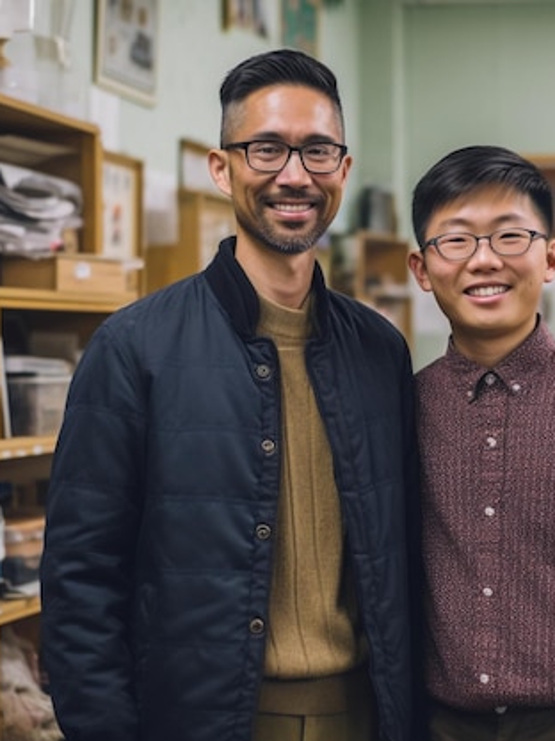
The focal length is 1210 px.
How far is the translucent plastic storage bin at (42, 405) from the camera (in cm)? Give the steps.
Endpoints: (6, 386), (69, 386)
Actual size: about 13.2 cm
Apparent size = 69 - 6 = 63 px
Depth = focal length * actual size / apparent size = 1210 * 13.2 / 63 = 253.5 cm
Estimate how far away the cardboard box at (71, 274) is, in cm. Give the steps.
Endpoints: (0, 269), (126, 275)
Actual size: about 26.6 cm
Apparent size = sqrt((126 - 0)^2 + (275 - 269)^2) = 126 px
Depth = focal length * actual size / apparent size = 1210 * 26.6 / 126 = 255.4 cm
